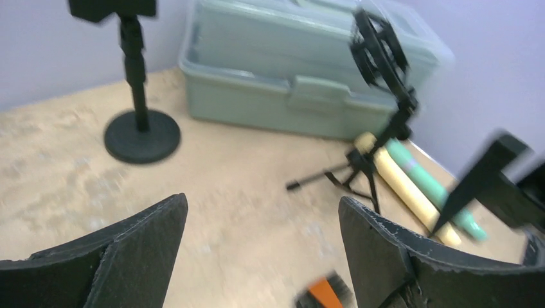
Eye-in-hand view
<question>Is point 472,217 more distant from the camera than 30 cm? Answer yes or no.</question>
<answer>yes</answer>
<question>Given point 271,145 and point 275,90, return the one farther from the camera.</question>
<answer>point 271,145</answer>
<question>What's nearer the camera in this picture, point 190,255 or point 452,176?</question>
<answer>point 190,255</answer>
<question>Depth reading at point 218,45? [cm]</question>
<answer>38.9</answer>
